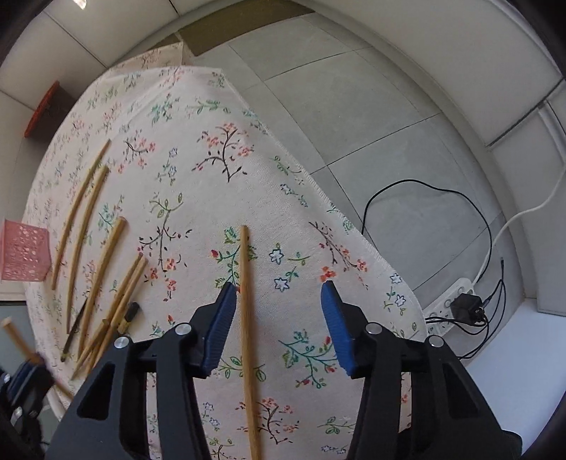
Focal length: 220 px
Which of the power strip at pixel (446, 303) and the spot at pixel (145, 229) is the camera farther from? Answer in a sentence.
For the power strip at pixel (446, 303) versus the spot at pixel (145, 229), the deeper object is the power strip at pixel (446, 303).
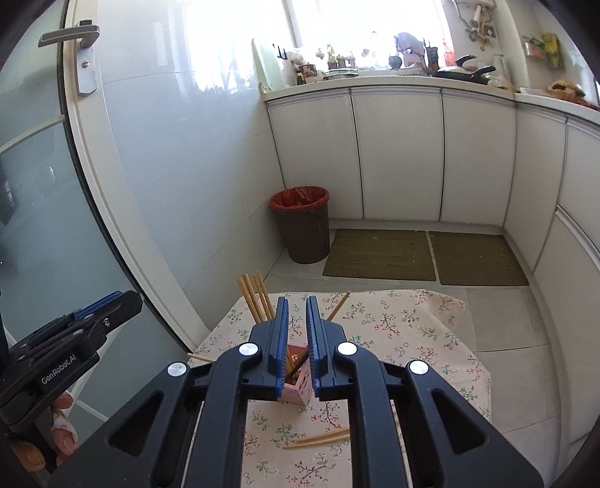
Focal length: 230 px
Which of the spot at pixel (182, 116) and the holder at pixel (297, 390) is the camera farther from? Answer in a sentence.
For the spot at pixel (182, 116) versus the holder at pixel (297, 390), the deeper object is the spot at pixel (182, 116).
